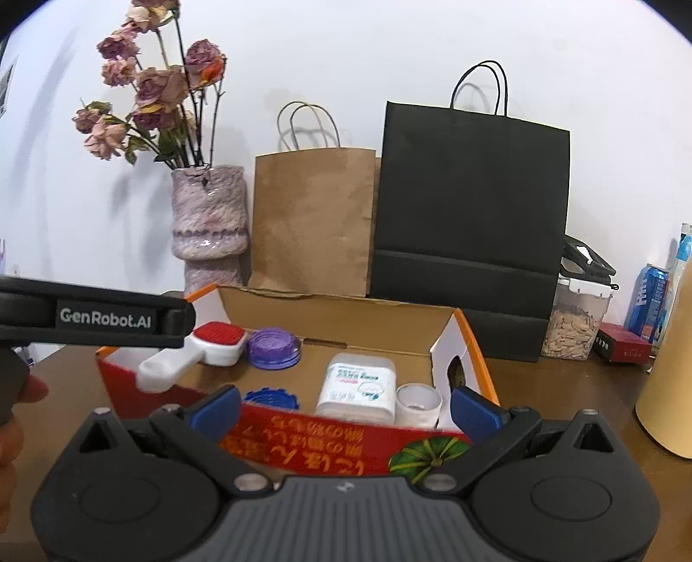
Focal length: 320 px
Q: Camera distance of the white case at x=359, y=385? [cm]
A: roughly 26 cm
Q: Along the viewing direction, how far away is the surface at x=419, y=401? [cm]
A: roughly 29 cm
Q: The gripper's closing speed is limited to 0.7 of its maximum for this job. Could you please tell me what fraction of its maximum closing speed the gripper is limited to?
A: 0.7 of its maximum.
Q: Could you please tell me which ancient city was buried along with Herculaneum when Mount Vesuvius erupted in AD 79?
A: Pompeii was buried along with Herculaneum in that eruption.
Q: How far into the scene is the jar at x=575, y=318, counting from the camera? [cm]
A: roughly 37 cm
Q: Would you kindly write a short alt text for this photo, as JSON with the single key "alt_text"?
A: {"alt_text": "A gripper faces an open cardboard box of small items on a table, with flowers and paper bags behind it."}
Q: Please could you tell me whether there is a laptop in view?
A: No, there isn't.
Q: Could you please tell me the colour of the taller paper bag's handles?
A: The handles of the taller paper bag are black.
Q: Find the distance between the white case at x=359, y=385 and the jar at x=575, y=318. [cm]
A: roughly 34 cm
